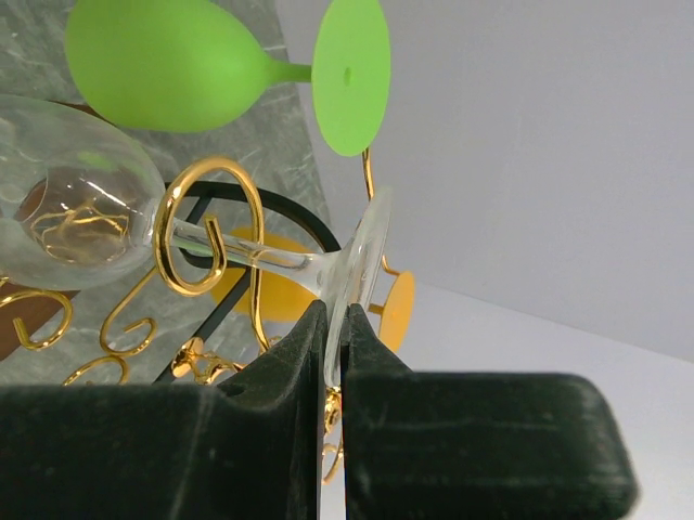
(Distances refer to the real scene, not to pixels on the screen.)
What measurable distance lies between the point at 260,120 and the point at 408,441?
0.545m

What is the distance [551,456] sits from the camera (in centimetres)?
3.4

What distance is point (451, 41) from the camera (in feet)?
1.443

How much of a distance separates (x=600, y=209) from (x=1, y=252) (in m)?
0.536

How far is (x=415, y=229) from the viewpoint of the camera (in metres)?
0.658

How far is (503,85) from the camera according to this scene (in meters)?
0.446

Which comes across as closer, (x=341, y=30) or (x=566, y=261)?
(x=341, y=30)

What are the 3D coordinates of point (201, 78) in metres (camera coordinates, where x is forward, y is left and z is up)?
(0.219, 0.080, 0.092)

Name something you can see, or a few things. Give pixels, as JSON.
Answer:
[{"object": "wine glass", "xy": [76, 207]}]

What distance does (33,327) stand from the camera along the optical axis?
34.1 centimetres

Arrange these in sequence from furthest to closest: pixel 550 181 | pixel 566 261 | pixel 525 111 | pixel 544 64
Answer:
1. pixel 566 261
2. pixel 550 181
3. pixel 525 111
4. pixel 544 64

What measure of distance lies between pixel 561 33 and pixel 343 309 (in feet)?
1.261

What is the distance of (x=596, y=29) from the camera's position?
0.371 meters

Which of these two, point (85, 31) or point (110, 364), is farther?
point (110, 364)

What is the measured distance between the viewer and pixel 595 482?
0.032 meters

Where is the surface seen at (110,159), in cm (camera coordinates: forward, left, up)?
(15.2, 8.8, 3.5)

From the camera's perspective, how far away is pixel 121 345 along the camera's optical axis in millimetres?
433

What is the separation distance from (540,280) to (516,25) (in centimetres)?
34.3
